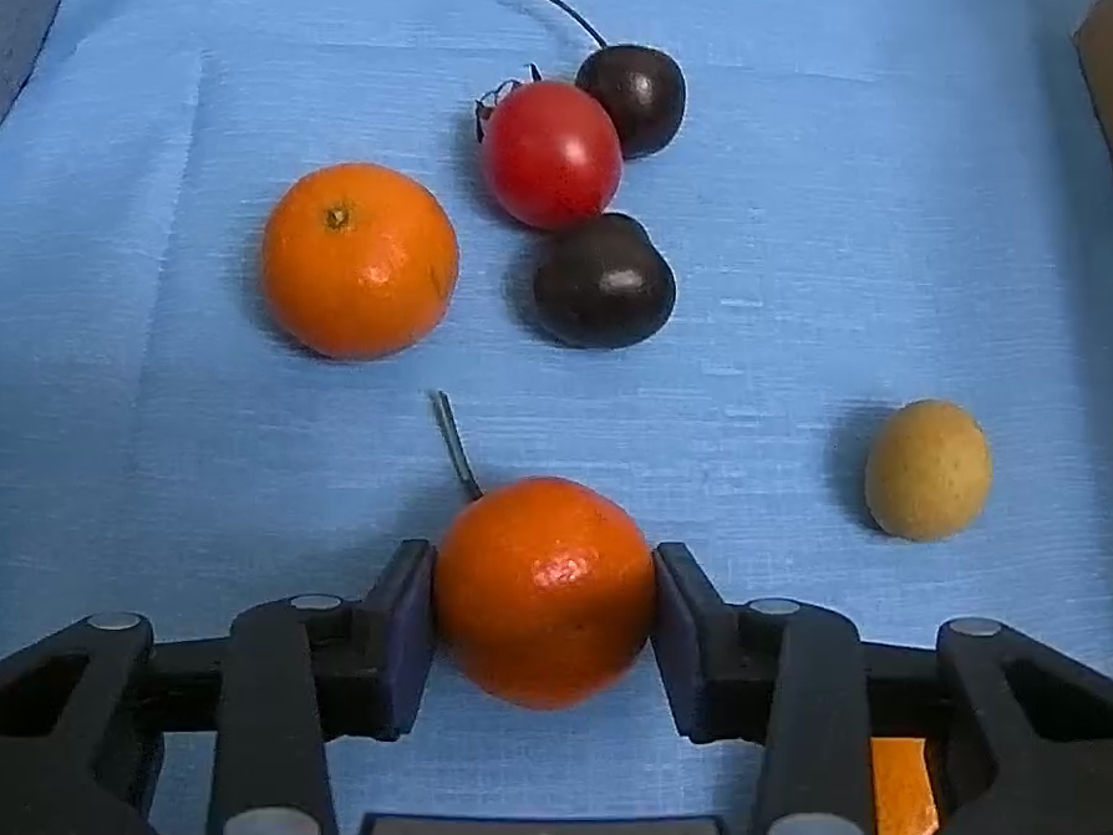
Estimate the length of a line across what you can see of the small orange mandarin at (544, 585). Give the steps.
Actual span ≈ 3.6 cm
Endpoints: (544, 478), (544, 709)
Apparent span = 709 − 478 = 231 px
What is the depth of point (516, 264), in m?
0.200
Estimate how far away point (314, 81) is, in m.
0.216
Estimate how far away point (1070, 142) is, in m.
0.234
